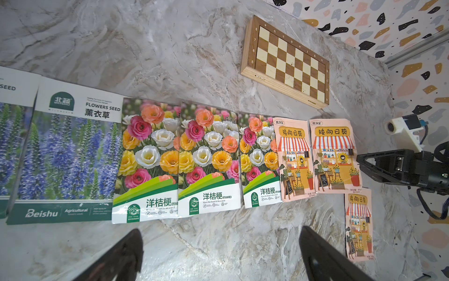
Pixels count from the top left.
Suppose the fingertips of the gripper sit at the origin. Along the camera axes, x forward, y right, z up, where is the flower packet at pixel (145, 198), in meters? 0.136, -0.112, -0.021
